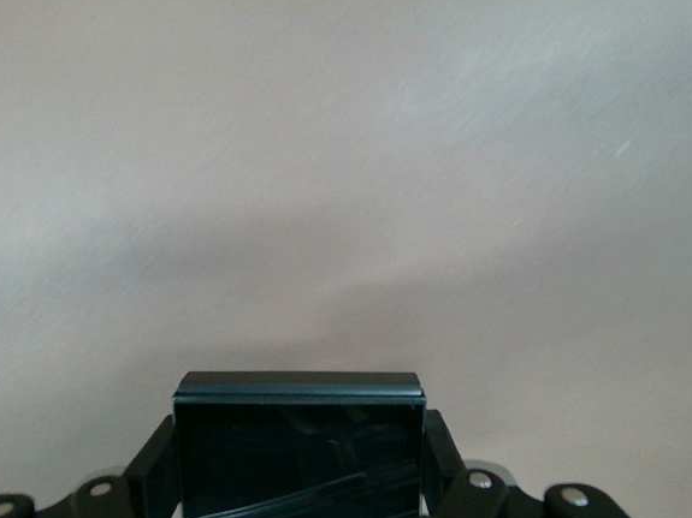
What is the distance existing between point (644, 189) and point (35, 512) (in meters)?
0.25

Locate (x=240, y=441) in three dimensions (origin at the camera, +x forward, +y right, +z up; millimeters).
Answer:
(133, -31, -53)

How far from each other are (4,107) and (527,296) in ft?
0.84

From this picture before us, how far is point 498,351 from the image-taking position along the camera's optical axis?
227 mm

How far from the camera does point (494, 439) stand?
0.772 ft

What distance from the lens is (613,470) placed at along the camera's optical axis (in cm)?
23.9

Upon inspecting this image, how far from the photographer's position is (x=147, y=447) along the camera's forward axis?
0.422ft

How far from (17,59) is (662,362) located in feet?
1.09

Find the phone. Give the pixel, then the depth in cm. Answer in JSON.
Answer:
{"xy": [297, 454], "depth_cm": 13.5}

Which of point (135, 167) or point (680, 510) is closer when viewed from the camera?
point (135, 167)

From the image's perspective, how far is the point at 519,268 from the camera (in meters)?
0.22

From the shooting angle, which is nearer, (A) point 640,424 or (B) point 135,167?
(B) point 135,167

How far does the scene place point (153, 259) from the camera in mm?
217

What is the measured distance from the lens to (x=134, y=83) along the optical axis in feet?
0.67

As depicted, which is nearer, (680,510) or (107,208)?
(107,208)

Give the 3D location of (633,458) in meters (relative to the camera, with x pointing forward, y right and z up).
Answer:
(0.238, 0.146, -0.101)

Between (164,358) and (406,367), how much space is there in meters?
0.12

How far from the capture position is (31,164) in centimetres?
20.9
